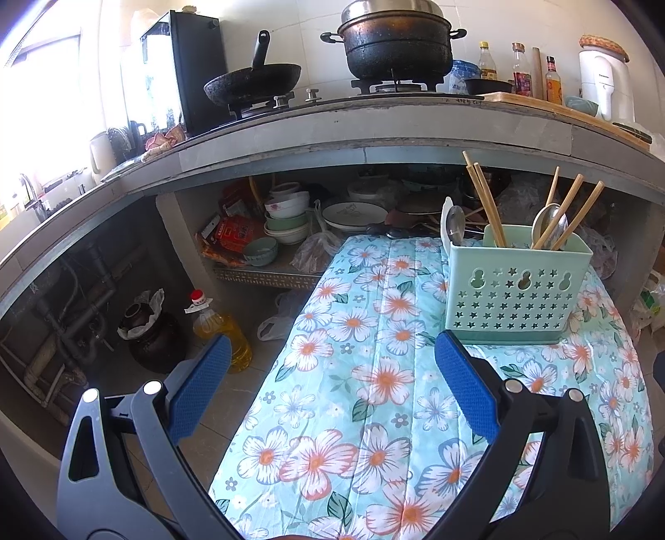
In the comparison between the point at <272, 468> and the point at <159, 205>, the closer to the camera is the point at <272, 468>.
The distance from the camera to the point at <186, 210> comes out to 67.6 cm.
Looking at the point at <262, 186> and the point at <181, 93>, the one further back is the point at <262, 186>.
The distance from the camera to the point at <256, 77> comes out to 49.6 cm.
The distance from the camera to the point at <251, 236> comes out to 82.5 cm.
